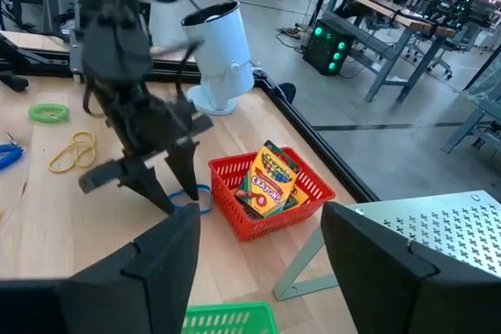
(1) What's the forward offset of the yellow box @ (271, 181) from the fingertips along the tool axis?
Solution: 29.6 cm
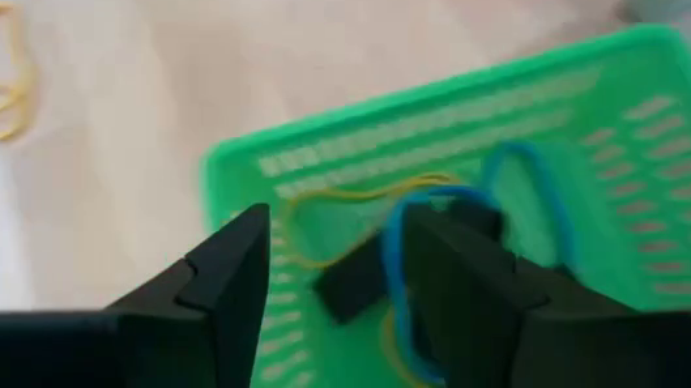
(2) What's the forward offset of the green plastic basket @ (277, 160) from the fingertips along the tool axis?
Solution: 4.3 cm
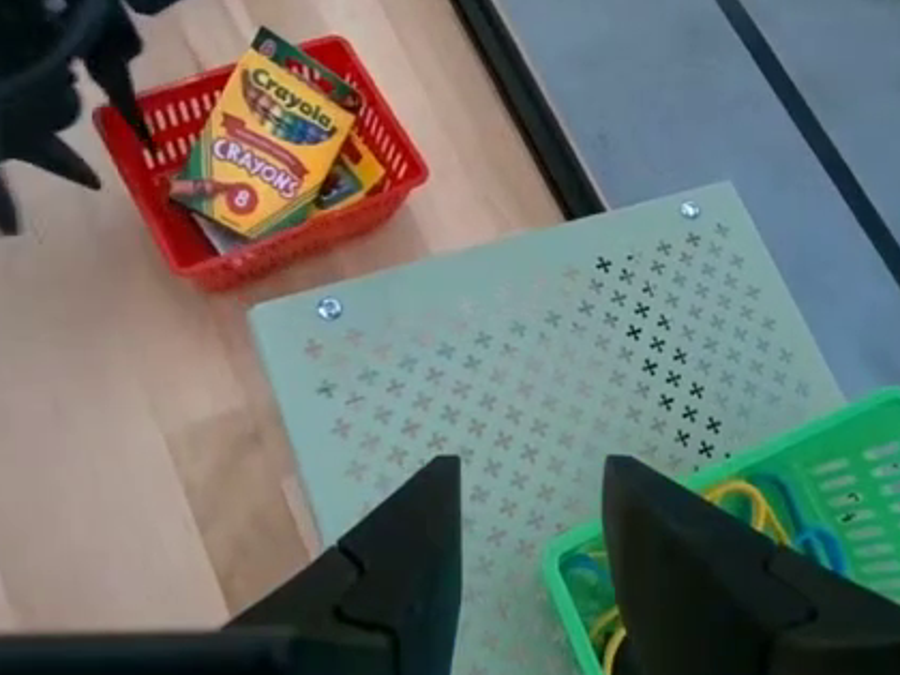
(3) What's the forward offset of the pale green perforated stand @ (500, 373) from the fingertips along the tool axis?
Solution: 15.3 cm
